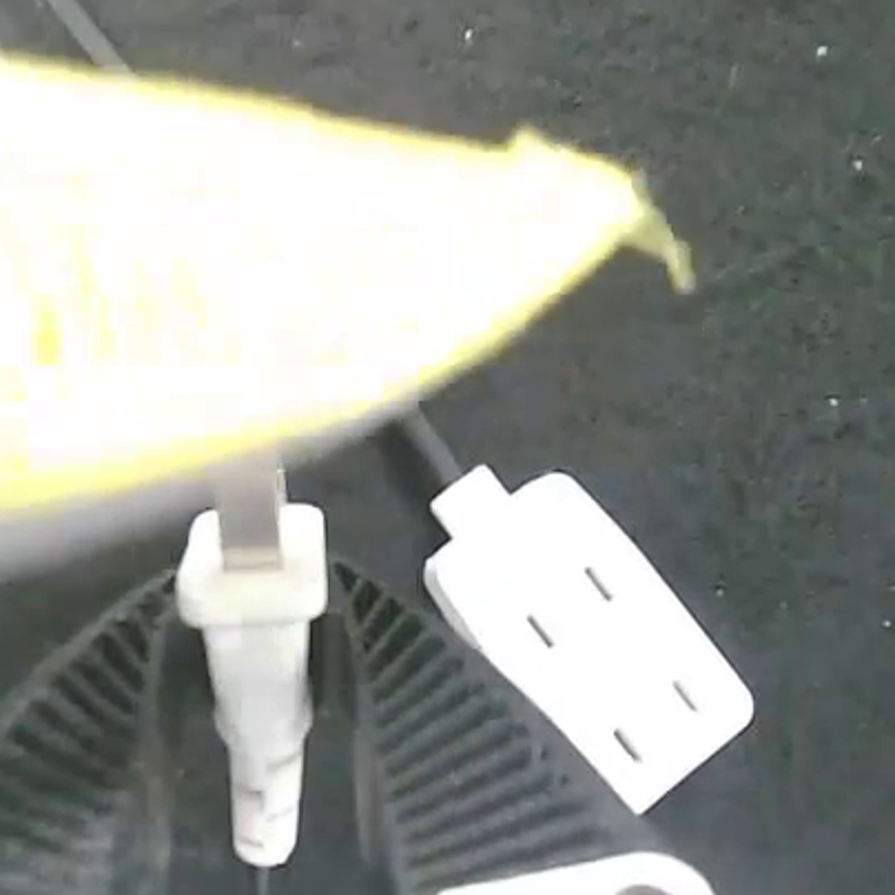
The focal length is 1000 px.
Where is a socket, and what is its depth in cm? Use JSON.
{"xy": [592, 654], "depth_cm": 15.3}
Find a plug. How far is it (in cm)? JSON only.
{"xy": [264, 716], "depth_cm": 11.8}
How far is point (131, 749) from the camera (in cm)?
9.4
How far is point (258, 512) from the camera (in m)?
0.11
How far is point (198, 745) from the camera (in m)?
0.17
